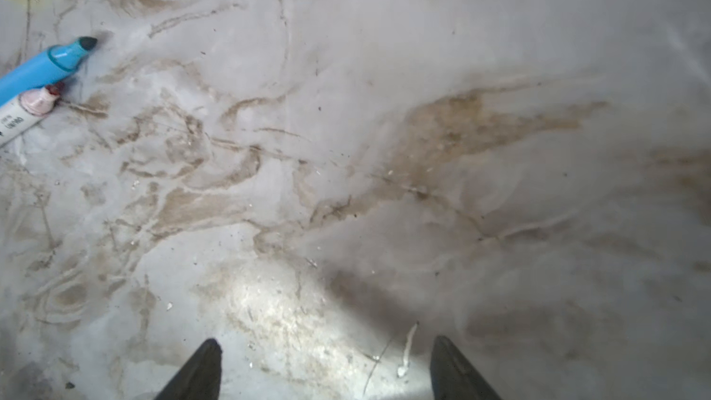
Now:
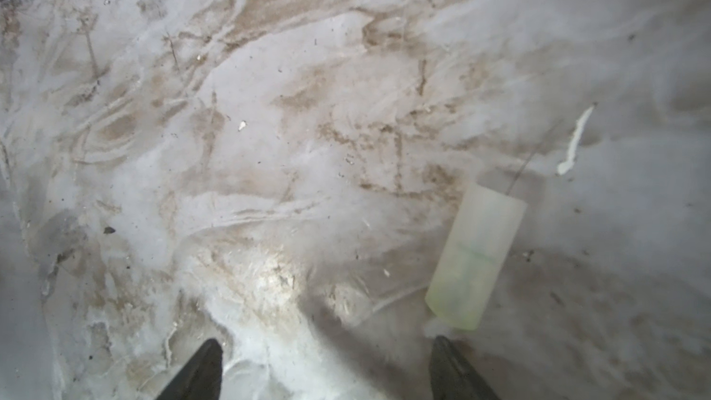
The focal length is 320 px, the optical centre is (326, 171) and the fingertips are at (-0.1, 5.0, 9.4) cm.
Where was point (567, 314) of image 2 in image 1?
out of view
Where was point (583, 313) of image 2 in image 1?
out of view
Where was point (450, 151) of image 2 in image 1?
[322, 347]
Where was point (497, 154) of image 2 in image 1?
[355, 355]
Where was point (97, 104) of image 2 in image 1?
[54, 271]
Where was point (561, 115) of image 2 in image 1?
[396, 328]
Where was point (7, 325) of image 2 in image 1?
out of view
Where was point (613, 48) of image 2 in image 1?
[425, 280]
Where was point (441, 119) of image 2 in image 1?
[315, 321]
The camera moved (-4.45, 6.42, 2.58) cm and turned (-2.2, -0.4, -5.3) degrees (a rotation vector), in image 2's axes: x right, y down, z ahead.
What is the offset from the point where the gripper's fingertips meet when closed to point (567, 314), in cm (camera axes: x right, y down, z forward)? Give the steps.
In image 1: out of view, so can't triangulate
Depth ≈ 8.8 cm
Right of the camera ≈ 6.6 cm
Down from the camera ≈ 3.7 cm
Offset = (right, down, depth) - fingertips = (6.6, 3.7, 8.8) - (-0.1, 5.0, 9.4) = (6.7, -1.3, -0.6) cm
If I closed now, would that point be between the fingertips? no
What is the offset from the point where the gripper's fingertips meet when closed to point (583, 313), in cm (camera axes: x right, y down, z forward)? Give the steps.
In image 1: out of view, so can't triangulate
Depth ≈ 8.6 cm
Right of the camera ≈ 7.0 cm
Down from the camera ≈ 3.6 cm
Offset = (right, down, depth) - fingertips = (7.0, 3.6, 8.6) - (-0.1, 5.0, 9.4) = (7.1, -1.4, -0.8) cm
If I closed now, would that point be between the fingertips? no
